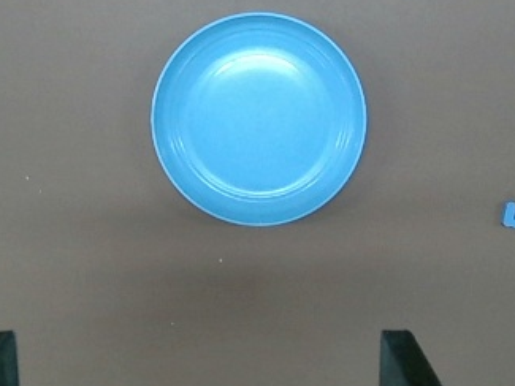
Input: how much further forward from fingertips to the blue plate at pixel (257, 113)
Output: 42.3 cm
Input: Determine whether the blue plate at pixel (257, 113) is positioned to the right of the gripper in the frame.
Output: yes
